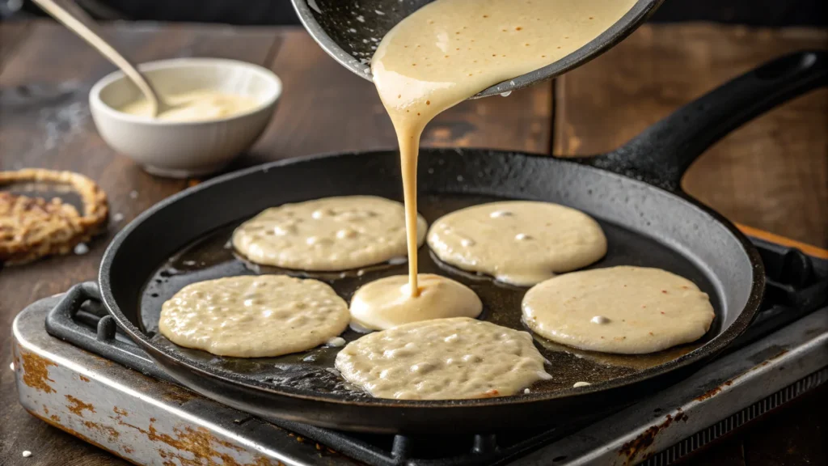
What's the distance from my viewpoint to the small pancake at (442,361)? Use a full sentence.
The picture puts the small pancake at (442,361) at a depth of 0.604 m.
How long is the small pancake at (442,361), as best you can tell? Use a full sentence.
Judging from the image, the small pancake at (442,361) is about 0.088 m long.
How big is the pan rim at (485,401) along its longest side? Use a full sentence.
The length of the pan rim at (485,401) is about 0.260 m.
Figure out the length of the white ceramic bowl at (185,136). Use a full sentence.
Along its longest axis, the white ceramic bowl at (185,136) measures 0.108 m.
